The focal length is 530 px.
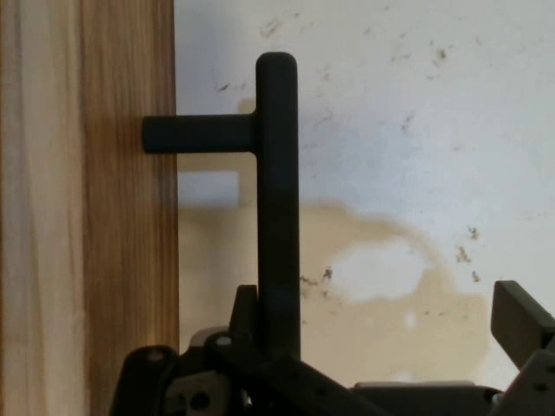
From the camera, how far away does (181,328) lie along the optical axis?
0.845ft

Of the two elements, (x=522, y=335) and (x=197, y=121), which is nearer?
(x=522, y=335)

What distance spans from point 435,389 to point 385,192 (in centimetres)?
14.8

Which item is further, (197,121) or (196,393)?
(197,121)

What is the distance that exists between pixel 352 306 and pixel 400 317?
0.076ft

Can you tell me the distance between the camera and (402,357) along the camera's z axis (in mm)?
252

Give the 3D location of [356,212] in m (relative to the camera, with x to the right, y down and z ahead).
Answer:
(0.038, 0.002, 0.252)

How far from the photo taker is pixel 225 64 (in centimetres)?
25.6

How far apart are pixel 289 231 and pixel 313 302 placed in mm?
76

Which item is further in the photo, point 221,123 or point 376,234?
point 376,234

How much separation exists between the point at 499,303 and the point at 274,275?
0.075 meters

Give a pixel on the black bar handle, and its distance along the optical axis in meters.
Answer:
(277, 201), 0.188 meters

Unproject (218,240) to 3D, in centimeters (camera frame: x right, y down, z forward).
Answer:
(-2.9, 1.6, 25.6)

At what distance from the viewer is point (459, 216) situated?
0.249m

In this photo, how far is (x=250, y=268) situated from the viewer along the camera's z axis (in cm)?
25.6

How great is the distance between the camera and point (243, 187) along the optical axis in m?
0.255

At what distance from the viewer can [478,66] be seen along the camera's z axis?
0.248 meters

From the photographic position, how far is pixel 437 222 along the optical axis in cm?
25.0
